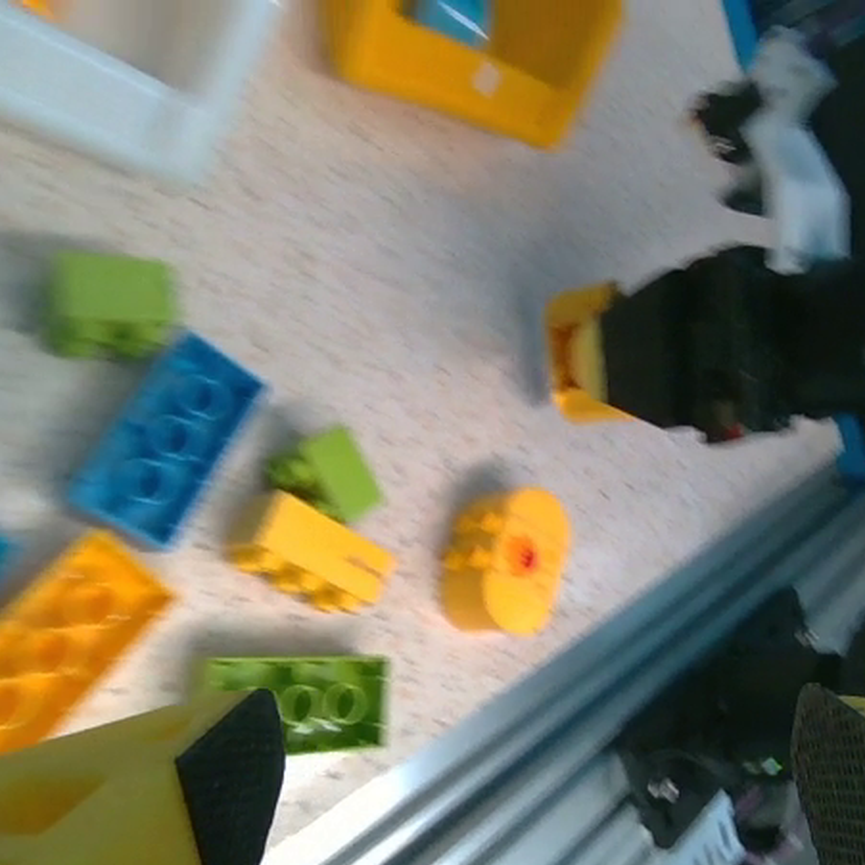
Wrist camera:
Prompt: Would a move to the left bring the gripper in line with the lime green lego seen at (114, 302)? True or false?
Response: true

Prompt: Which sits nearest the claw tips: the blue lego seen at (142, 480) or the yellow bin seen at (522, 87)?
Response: the blue lego

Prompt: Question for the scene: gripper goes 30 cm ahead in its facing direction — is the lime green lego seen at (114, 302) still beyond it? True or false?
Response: false

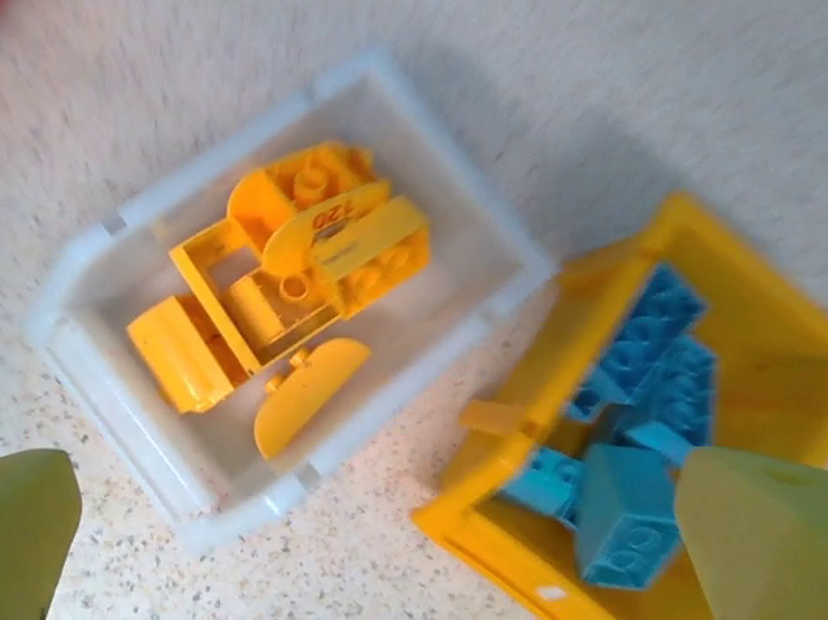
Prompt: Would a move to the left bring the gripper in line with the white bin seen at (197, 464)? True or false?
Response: true

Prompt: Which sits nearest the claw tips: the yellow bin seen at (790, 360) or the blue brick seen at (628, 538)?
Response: the blue brick

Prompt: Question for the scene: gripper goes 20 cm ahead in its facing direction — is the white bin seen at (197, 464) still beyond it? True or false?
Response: false

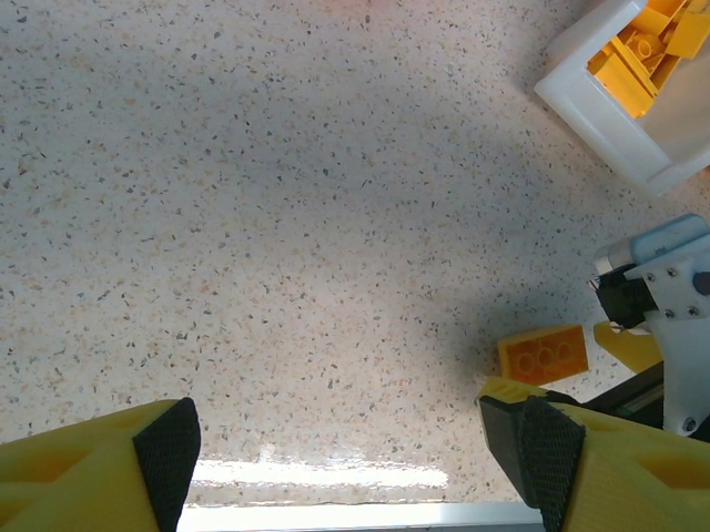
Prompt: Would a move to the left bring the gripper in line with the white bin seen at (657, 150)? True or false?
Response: false

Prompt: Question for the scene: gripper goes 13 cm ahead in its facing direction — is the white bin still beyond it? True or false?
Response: true

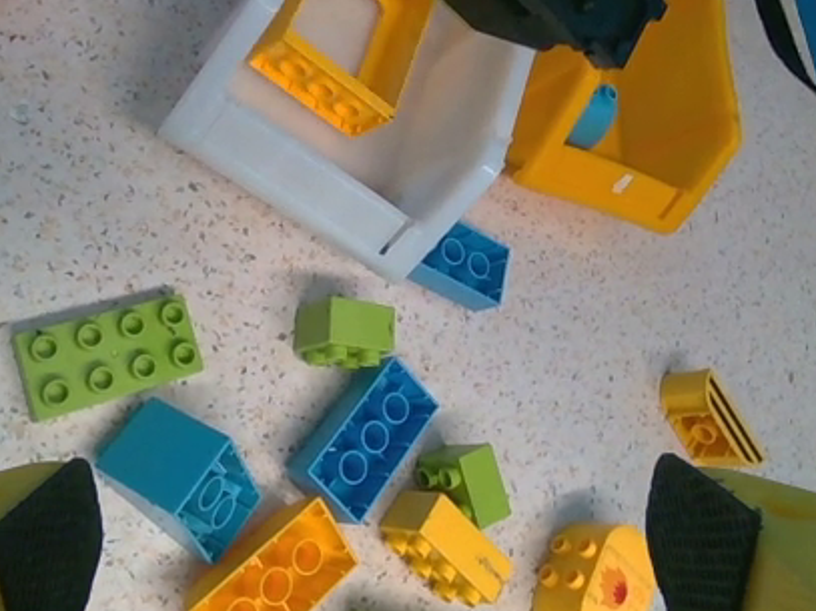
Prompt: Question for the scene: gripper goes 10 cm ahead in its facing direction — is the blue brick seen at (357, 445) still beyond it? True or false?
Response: true

